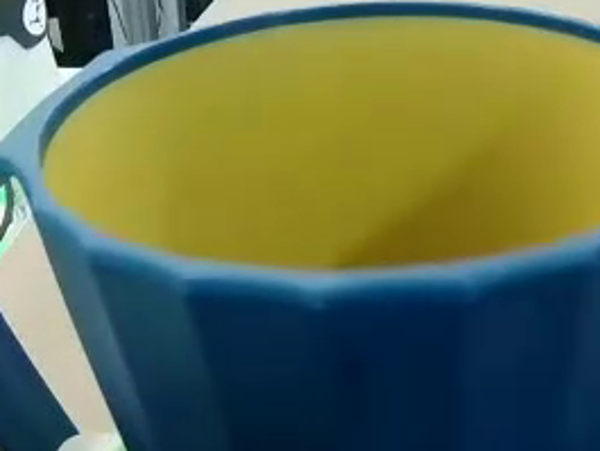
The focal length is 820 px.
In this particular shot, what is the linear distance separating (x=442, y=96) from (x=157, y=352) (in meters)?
0.070

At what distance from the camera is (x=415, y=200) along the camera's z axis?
0.131m

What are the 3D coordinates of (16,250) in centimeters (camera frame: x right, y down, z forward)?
(-13.3, 1.2, 36.9)

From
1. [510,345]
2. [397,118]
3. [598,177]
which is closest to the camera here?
[510,345]

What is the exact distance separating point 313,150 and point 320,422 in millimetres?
68

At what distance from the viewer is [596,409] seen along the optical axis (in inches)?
2.77

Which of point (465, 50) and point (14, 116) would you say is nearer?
point (465, 50)

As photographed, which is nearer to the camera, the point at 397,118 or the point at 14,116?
the point at 397,118

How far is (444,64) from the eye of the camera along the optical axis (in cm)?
12.0

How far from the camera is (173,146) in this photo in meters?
0.116

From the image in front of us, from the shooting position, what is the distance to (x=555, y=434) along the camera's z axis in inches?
2.74

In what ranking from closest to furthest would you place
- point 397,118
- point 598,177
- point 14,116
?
point 598,177, point 397,118, point 14,116

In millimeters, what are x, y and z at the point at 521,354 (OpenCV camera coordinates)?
(17, 10, 62)

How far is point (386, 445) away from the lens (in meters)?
0.067

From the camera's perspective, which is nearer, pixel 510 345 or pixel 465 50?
pixel 510 345

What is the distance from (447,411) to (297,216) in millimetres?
70

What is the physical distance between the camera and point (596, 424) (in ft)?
0.236

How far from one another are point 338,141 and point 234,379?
68 mm

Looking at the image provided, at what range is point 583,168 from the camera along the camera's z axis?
0.108 m

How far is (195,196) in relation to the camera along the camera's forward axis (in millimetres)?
121

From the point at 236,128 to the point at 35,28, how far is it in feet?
1.935

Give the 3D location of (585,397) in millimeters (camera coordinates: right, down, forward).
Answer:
(25, 16, 68)

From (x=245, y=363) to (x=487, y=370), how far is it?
19mm
